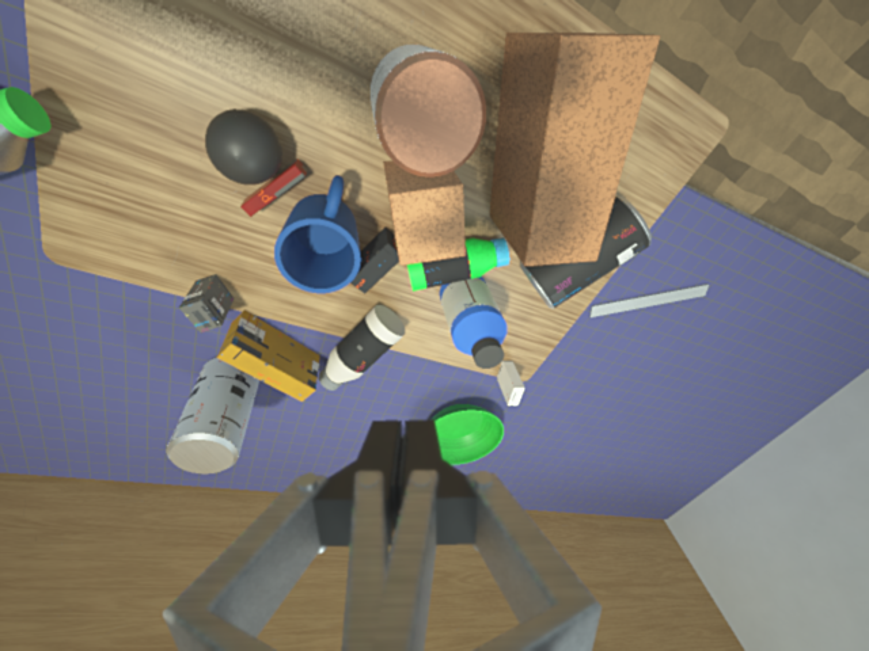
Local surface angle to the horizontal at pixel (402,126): 0 degrees
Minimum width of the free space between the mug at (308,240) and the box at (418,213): 33 mm
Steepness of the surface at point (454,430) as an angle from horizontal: 0 degrees
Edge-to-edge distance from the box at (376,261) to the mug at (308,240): 10 mm
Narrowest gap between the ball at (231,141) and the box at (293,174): 5 mm
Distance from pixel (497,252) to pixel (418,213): 127 mm
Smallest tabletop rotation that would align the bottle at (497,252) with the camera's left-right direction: 9 degrees
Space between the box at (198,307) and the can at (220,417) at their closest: 72 mm
